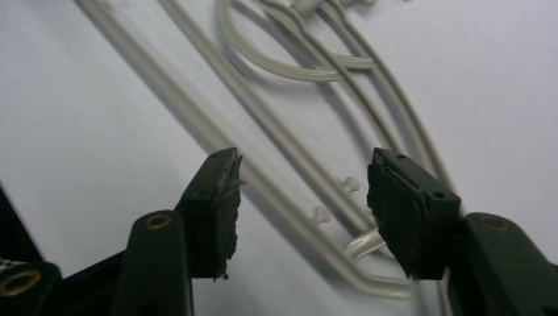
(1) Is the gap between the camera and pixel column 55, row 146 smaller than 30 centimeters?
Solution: Yep.
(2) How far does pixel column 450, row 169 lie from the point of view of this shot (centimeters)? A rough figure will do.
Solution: Around 19 centimeters.
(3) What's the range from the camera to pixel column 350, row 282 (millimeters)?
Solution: Around 173 millimeters.
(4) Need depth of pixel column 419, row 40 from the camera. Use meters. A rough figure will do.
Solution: Around 0.23 meters.
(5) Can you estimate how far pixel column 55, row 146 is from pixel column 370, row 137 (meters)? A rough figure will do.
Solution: Around 0.22 meters.
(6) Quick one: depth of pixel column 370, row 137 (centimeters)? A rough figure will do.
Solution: Around 20 centimeters.
